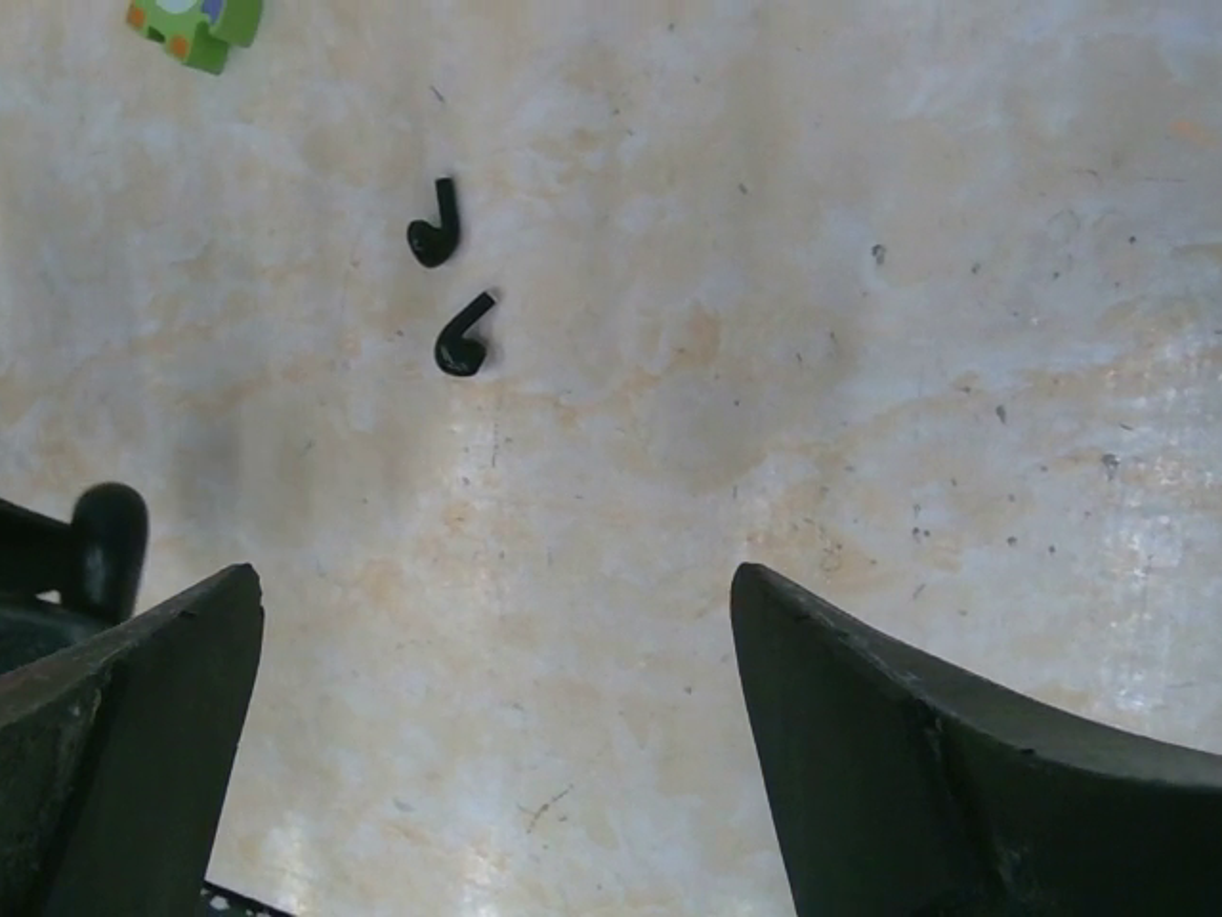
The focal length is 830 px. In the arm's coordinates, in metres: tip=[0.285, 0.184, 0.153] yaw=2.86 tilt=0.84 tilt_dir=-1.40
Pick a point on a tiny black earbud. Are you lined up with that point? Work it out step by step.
Tiny black earbud: pixel (459, 352)
Spot straight below the gripper: (686, 476)
Offset right in the picture ≈ -0.078 m
Offset up in the picture ≈ 0.040 m
Picture right, in the arm's axes = (cos(yaw), sin(yaw)) = (cos(2.86), sin(2.86)) = (-0.961, 0.278)
Picture up, in the arm's axes = (-sin(yaw), cos(yaw)) = (-0.278, -0.961)
Move = offset right × picture right + offset up × picture up = -0.078 × (-0.961, 0.278) + 0.040 × (-0.278, -0.961) = (0.064, -0.060) m
Target = tip + move = (0.285, 0.184) + (0.064, -0.060) = (0.349, 0.124) m
Distance to move = √(0.064² + (-0.060)²) = 0.088 m
Lined up (within 0.02 m)? 0.088 ≥ 0.02, so no
